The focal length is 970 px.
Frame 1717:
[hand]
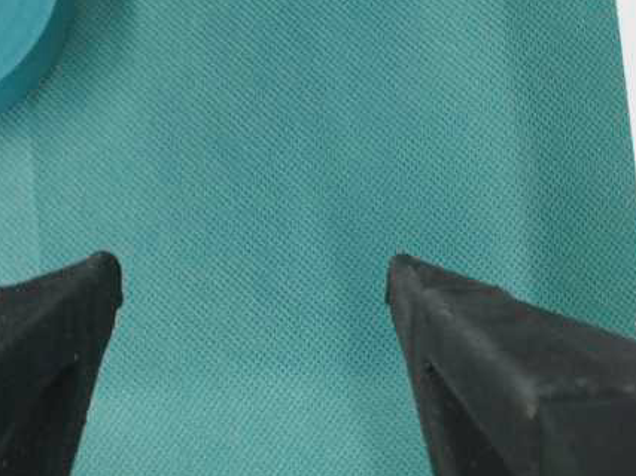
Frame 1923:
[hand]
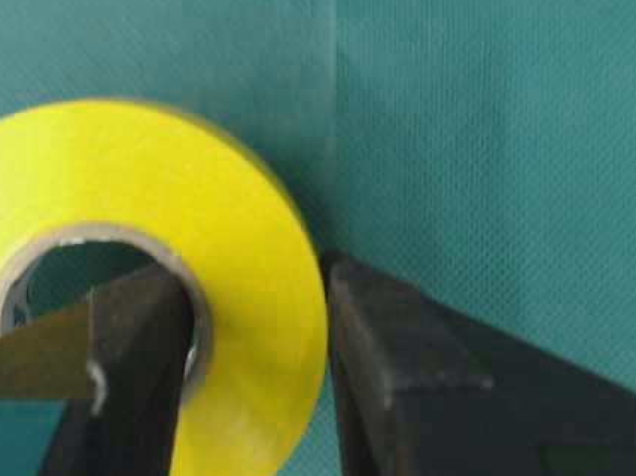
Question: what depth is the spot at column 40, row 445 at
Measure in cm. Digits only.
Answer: 8.0

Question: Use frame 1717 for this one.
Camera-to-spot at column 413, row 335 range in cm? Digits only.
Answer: 14.0

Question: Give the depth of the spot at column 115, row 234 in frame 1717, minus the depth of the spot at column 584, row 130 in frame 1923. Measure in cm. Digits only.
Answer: 4.7

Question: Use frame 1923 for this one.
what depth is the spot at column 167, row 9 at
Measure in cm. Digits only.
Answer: 18.7

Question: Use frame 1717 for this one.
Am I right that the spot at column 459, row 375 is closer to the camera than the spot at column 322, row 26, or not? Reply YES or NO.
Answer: YES

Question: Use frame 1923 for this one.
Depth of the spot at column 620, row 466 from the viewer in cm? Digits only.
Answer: 8.1

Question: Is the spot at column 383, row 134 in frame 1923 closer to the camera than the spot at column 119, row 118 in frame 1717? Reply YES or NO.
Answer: YES

